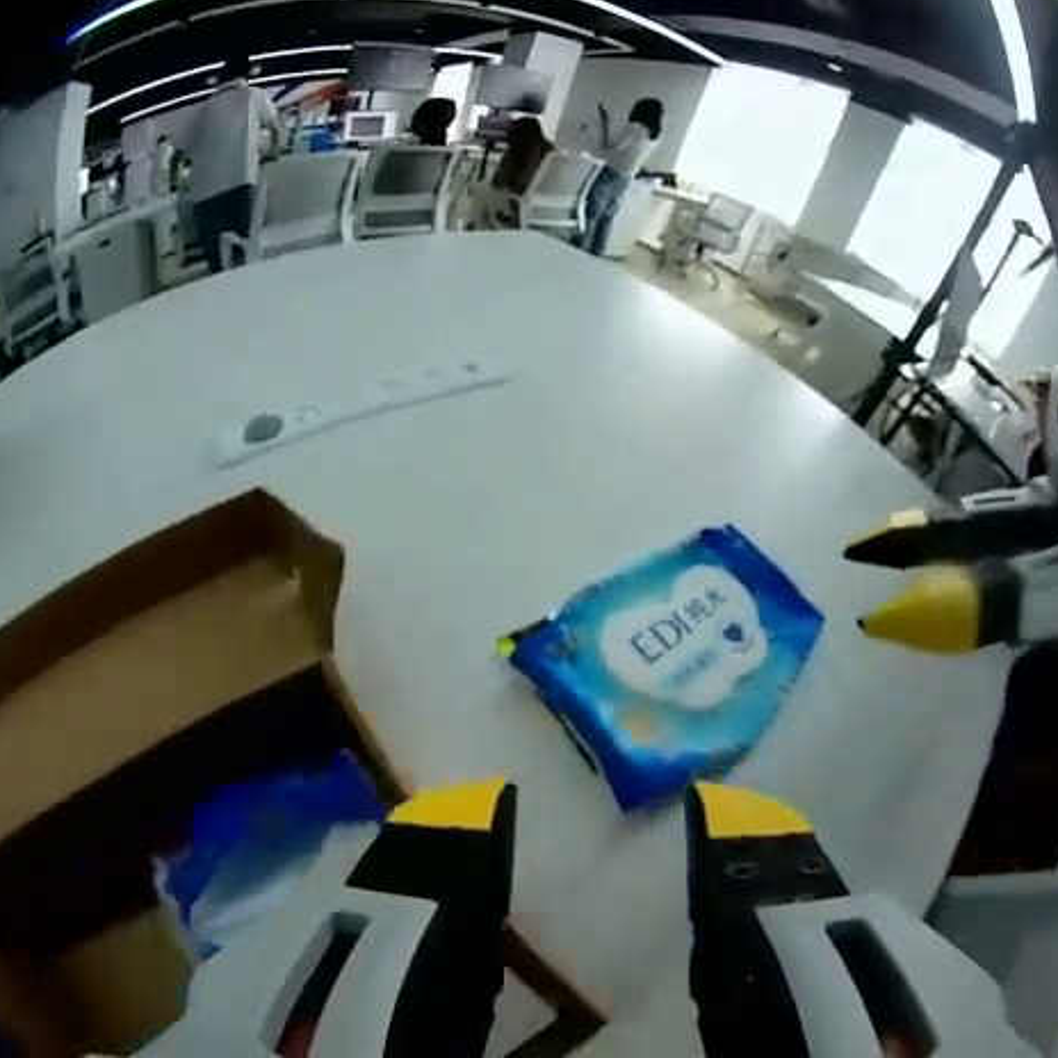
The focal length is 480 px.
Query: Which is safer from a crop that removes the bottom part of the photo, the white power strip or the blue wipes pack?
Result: the white power strip
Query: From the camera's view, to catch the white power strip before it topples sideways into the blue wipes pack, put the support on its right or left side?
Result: right
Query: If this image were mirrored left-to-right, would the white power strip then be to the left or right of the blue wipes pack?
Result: right
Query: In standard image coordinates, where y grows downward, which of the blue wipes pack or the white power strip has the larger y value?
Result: the blue wipes pack
